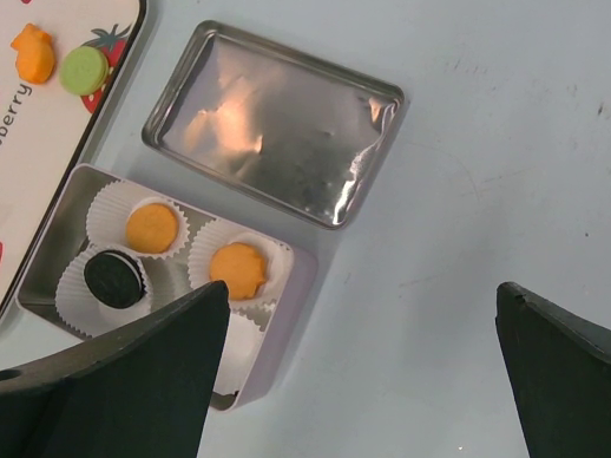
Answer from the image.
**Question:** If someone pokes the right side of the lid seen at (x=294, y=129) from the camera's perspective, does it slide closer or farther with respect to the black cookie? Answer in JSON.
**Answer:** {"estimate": "closer"}

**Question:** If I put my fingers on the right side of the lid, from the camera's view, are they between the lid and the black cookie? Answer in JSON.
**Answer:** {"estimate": "no"}

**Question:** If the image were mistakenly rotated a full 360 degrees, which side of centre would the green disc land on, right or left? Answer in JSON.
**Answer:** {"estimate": "left"}

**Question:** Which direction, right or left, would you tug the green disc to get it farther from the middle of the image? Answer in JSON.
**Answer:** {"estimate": "left"}

